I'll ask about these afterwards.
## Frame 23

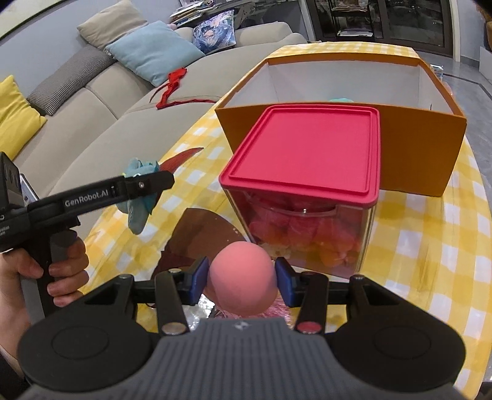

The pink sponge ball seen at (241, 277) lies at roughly 11.5 centimetres from the camera.
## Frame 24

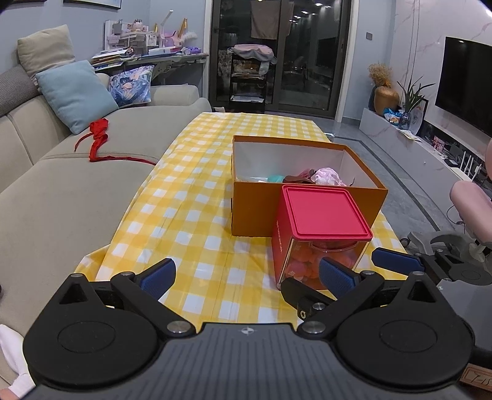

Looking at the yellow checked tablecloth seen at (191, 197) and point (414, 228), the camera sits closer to the yellow checked tablecloth seen at (191, 197).
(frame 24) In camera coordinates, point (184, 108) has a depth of 113.5 centimetres.
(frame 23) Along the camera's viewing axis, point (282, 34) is 106.6 centimetres out.
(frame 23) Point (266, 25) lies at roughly 109.2 centimetres from the camera.
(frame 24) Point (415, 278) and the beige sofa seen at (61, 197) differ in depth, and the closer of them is point (415, 278).
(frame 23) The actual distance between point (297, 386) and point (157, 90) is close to 106.2 centimetres.
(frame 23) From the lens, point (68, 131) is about 77.9 centimetres away.
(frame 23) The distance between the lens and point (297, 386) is 3.5 centimetres.
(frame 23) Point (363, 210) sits 12.6 centimetres from the camera.
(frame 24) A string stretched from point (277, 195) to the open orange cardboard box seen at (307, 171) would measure 20.3 centimetres.
